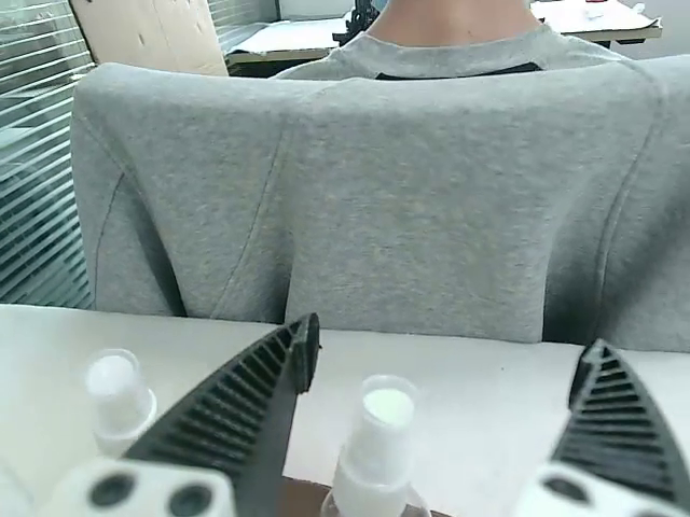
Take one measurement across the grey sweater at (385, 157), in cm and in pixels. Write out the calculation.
Physical span ~ 22.1 cm
Endpoints: (374, 330), (393, 47)
Apparent span = sqrt((393 - 374)**2 + (330 - 47)**2) = 284 px
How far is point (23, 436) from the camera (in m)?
0.32
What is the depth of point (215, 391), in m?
0.10
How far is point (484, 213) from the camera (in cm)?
29.2
